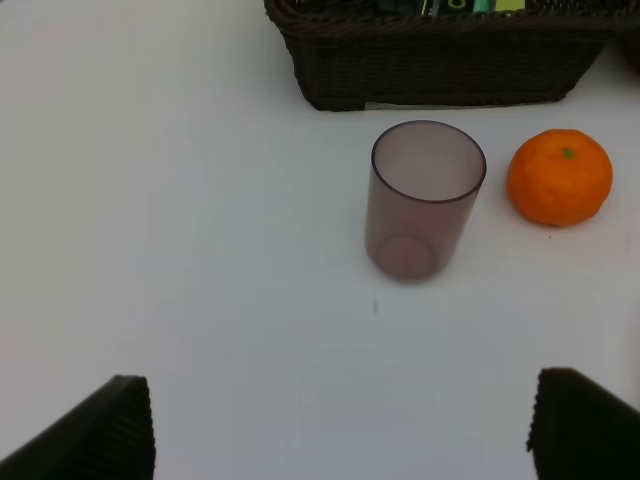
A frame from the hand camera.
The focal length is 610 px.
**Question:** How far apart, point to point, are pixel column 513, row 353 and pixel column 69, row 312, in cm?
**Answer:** 29.9

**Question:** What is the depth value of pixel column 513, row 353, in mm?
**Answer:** 400

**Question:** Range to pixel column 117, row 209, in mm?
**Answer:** 468

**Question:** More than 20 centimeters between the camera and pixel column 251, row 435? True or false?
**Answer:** true

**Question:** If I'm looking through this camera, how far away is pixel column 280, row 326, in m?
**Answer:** 0.412

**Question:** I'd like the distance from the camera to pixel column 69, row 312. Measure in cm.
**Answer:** 41.9

